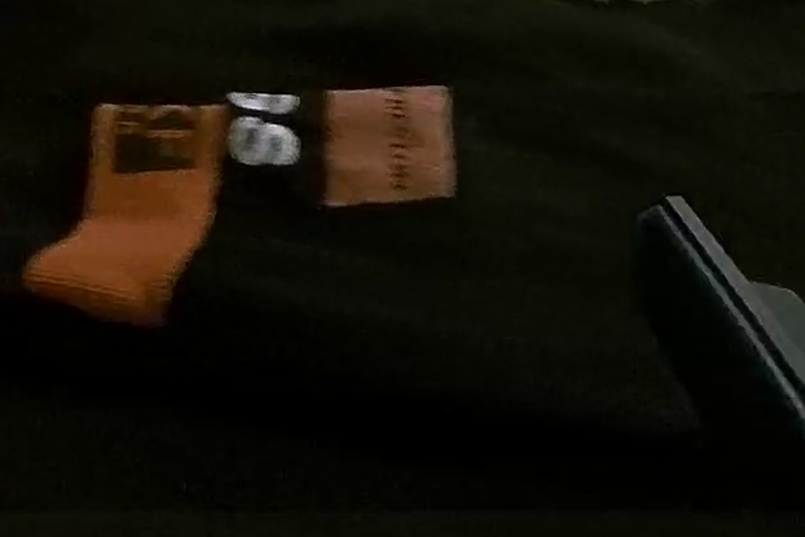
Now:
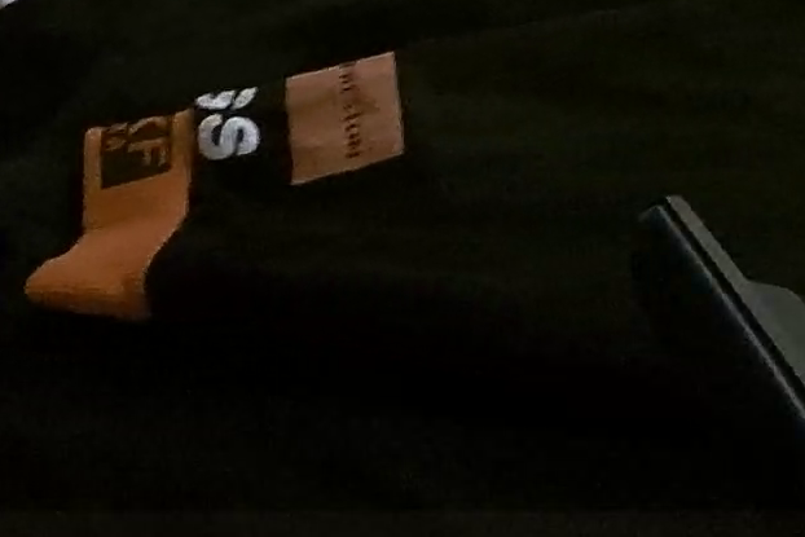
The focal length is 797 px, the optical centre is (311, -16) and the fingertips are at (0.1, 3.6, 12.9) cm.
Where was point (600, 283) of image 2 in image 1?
[638, 358]
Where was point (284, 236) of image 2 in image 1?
[309, 260]
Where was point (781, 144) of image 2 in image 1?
out of view
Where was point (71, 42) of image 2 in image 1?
[83, 4]
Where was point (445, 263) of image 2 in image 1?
[489, 317]
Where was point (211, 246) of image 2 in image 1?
[230, 260]
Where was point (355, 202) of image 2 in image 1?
[386, 236]
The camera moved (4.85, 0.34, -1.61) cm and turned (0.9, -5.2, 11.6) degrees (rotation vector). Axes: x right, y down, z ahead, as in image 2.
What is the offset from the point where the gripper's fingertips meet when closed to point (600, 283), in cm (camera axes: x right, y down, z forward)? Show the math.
Match in image 1: (638, 358)
Lens distortion: too large to triangulate
Depth ≈ 19.2 cm
Right of the camera ≈ 7.7 cm
Down from the camera ≈ 8.0 cm
From the fingertips = (right, down, depth) − fingertips = (7.7, 8.0, 19.2) − (0.1, 3.6, 12.9) = (7.6, 4.4, 6.3) cm
Between the fingers? no
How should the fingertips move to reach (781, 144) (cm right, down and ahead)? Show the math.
Match in image 1: out of view, so can't triangulate
Depth ≈ 20.5 cm
Right of the camera ≈ 14.0 cm
Down from the camera ≈ 4.8 cm
From the fingertips = (right, down, depth) − fingertips = (14.0, 4.8, 20.5) − (0.1, 3.6, 12.9) = (13.9, 1.2, 7.6) cm
Between the fingers? no
